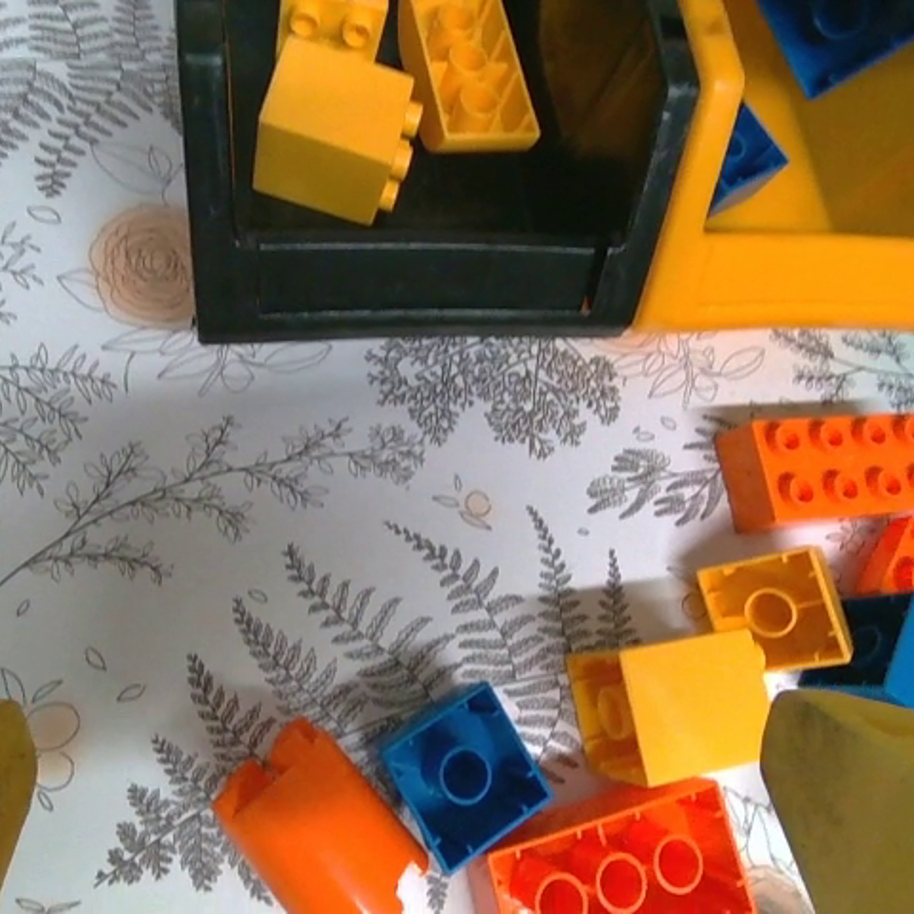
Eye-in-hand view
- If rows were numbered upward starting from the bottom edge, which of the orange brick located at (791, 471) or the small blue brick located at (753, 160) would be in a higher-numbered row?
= the small blue brick
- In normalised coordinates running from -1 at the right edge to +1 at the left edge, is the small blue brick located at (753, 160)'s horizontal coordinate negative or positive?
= negative
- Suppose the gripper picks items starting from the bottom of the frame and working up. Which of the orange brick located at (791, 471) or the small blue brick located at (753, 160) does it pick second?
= the small blue brick
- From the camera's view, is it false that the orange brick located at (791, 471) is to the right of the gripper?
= no
